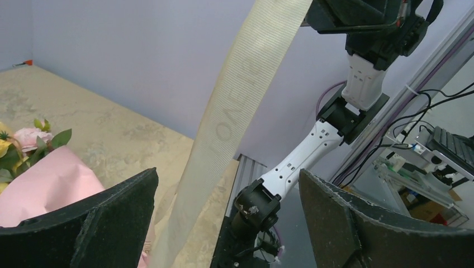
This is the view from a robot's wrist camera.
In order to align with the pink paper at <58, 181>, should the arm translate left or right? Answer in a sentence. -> Relative to the gripper, the pink paper at <58, 181> is on the left.
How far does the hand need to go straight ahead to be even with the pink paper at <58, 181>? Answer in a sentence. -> For the fingertips to be even with the pink paper at <58, 181>, the arm must advance 3.8 inches.
